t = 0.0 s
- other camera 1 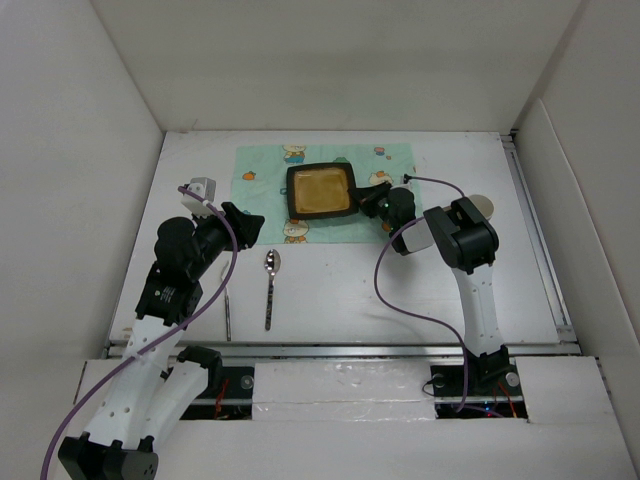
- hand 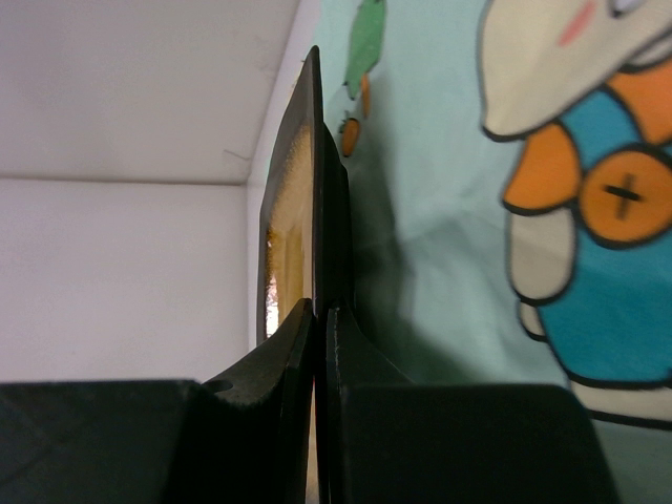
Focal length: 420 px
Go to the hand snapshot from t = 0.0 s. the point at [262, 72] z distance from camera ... 45 centimetres
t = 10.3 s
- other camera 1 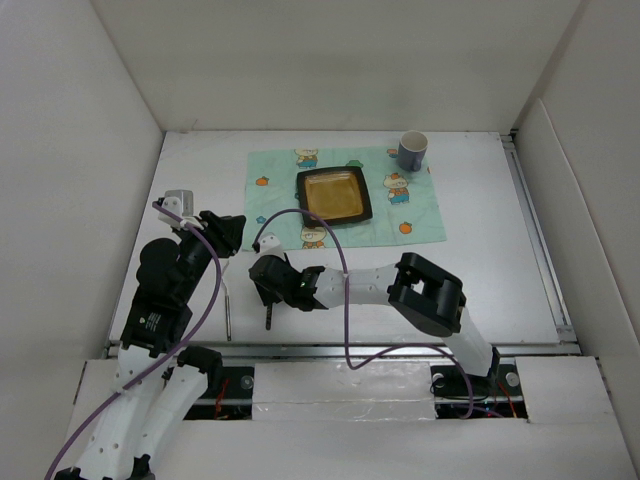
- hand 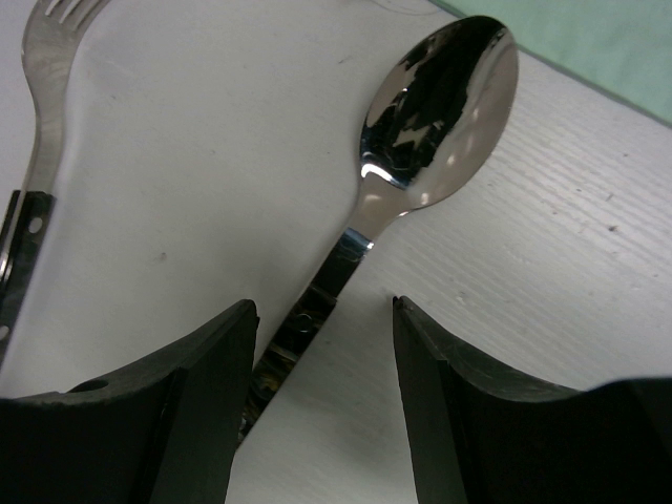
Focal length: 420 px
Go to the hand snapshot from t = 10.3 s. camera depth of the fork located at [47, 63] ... 16 centimetres
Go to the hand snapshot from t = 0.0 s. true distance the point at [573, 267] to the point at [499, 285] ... 2 centimetres
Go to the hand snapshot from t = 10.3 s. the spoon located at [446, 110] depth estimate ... 13 centimetres
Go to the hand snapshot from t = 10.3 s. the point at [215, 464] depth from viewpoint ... 10 centimetres
